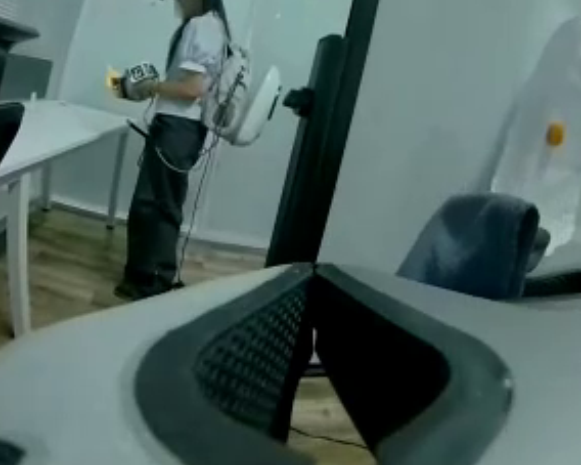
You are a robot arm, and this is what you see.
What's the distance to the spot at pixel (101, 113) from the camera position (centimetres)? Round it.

Roughly 175 centimetres.

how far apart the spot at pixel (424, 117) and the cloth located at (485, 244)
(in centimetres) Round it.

About 16 centimetres, straight-line.

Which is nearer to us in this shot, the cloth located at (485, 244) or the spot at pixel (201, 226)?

The cloth located at (485, 244).

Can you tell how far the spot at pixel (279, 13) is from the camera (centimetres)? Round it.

I'd say 179 centimetres.

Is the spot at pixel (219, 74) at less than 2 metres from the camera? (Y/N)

Y

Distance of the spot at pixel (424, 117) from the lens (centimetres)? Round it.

I'd say 25 centimetres.

